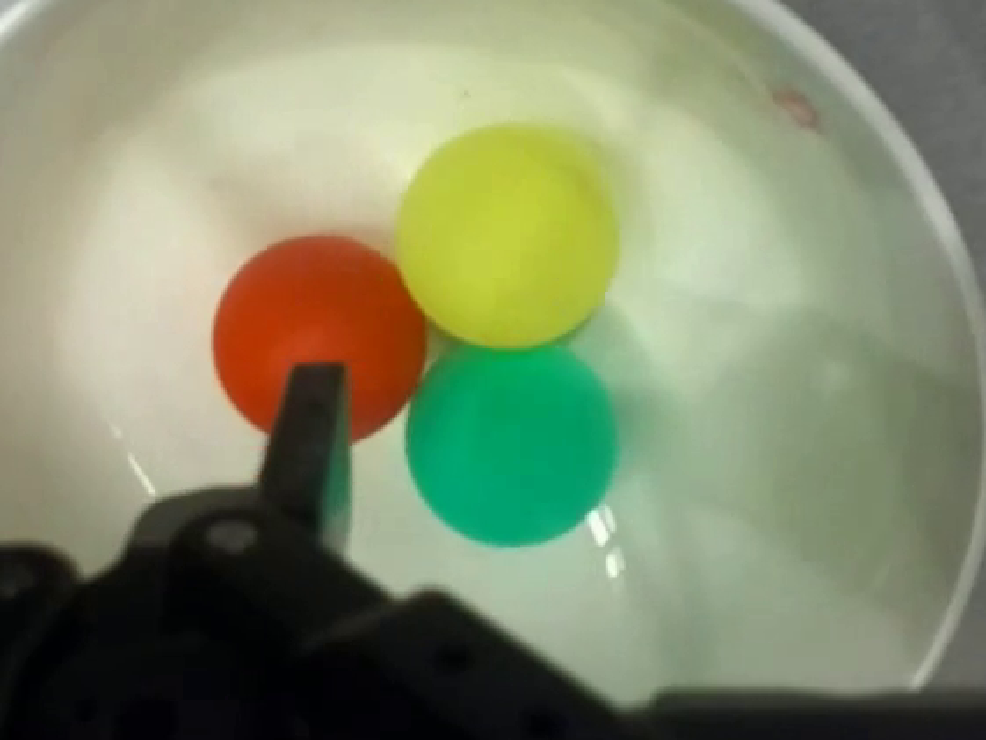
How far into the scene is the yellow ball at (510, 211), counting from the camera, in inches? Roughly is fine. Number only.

9

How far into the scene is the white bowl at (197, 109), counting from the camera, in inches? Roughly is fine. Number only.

9

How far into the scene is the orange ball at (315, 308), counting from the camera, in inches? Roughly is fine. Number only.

9

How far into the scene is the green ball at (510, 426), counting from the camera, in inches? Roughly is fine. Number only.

9

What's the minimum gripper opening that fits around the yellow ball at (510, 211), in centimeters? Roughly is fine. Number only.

4

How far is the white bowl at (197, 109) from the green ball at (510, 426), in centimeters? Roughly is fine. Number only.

8

